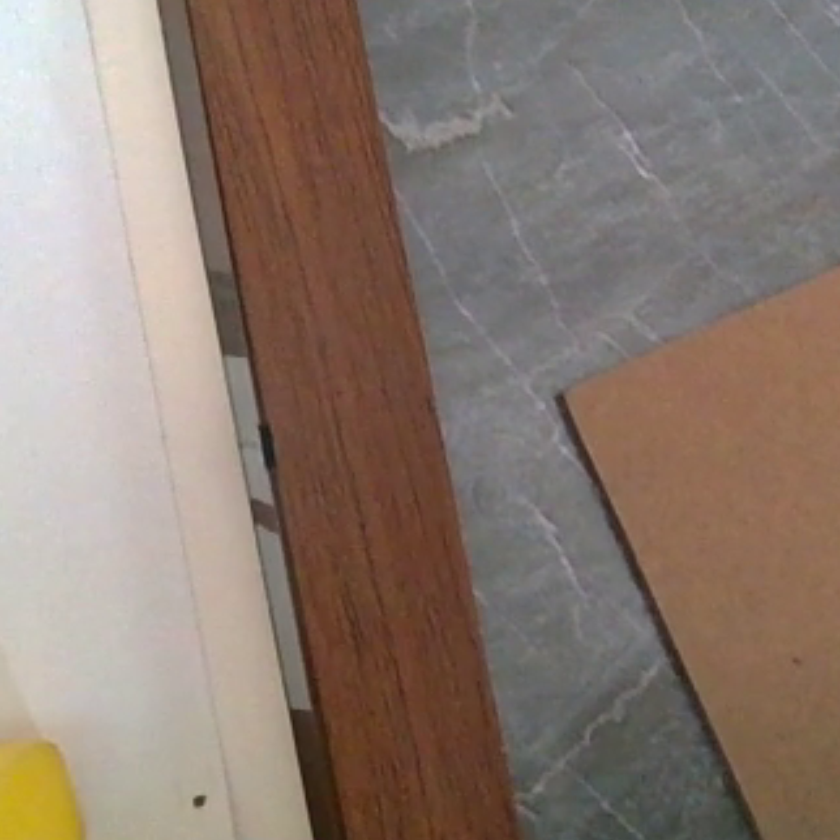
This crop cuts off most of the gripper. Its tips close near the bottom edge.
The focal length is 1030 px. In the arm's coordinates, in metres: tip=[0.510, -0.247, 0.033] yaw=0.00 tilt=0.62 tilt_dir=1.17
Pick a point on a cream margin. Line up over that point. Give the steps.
Cream margin: at (212, 468)
Going straight down, the gripper lands at: (539, 808)
Gap right in the image ~ -0.031 m
Gap up in the image ~ 0.033 m
Image right, in the arm's axes = (cos(yaw), sin(yaw)) = (cos(0.00), sin(0.00)) = (1.000, 0.000)
Image up, in the arm's axes = (-sin(yaw), cos(yaw)) = (0.000, 1.000)
Move = gap right * image right + gap up * image up = -0.031 * (1.000, 0.000) + 0.033 * (0.000, 1.000) = (-0.031, 0.033) m
New position = tip + move = (0.510, -0.247) + (-0.031, 0.033) = (0.479, -0.214) m
Distance to move = sqrt((-0.031)**2 + 0.033**2) = 0.045 m
Already lined up (within 0.02 m)? 0.045 >= 0.02, so no
